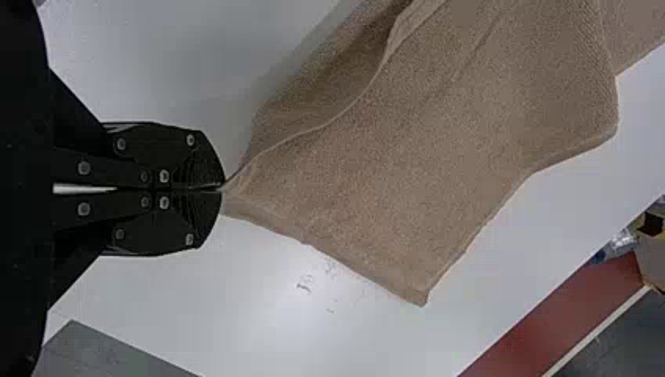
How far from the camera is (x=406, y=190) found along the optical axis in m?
0.327

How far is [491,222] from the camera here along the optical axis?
0.391m

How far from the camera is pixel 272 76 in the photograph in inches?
9.88

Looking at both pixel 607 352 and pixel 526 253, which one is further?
pixel 607 352

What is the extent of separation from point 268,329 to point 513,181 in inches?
11.84

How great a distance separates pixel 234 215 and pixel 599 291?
280.2cm

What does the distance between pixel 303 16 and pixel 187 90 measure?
0.097m

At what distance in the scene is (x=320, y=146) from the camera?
280 mm

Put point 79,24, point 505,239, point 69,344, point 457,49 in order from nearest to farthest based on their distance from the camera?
point 79,24, point 457,49, point 505,239, point 69,344

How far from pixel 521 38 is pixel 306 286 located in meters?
0.303

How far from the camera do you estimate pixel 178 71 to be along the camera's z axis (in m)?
0.230

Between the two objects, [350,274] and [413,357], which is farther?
[413,357]

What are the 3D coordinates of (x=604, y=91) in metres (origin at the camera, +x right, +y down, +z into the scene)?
(0.255, -0.091, 0.322)

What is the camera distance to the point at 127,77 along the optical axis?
221 millimetres

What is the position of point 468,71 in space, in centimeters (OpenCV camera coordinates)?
(11.4, -10.1, 29.7)

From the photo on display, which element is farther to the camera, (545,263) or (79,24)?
(545,263)

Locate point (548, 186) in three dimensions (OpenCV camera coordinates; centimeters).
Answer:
(24.9, -0.1, 40.0)

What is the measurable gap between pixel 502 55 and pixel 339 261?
24.2 cm

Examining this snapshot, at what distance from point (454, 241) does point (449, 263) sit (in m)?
0.030

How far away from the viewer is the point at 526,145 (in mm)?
351

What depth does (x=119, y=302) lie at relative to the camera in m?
0.279

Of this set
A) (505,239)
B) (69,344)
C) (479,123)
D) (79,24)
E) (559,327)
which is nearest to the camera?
(79,24)

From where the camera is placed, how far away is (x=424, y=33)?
0.269 m
